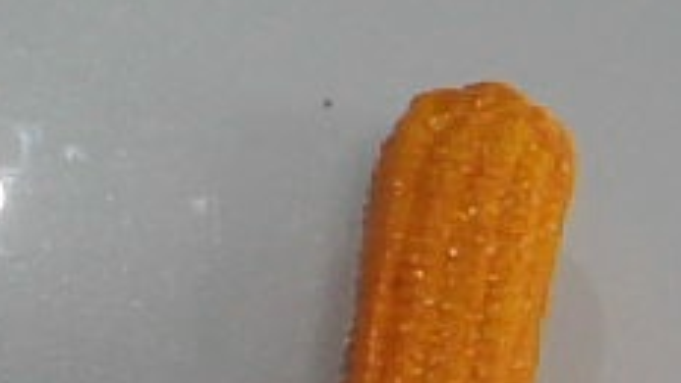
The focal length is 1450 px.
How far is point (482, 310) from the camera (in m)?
0.311
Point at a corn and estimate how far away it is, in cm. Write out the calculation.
Location: (464, 225)
Edge pixels: (356, 332), (536, 365)
Size in pixels = √((536 − 356)² + (365 − 332)²) = 183 px
Physical size ≈ 3.9 cm
Depth = focal length × physical size ÷ size in pixels = 1450 × 3.9 ÷ 183 = 30.9 cm
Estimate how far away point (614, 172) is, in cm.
37.1
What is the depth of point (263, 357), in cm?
35.0
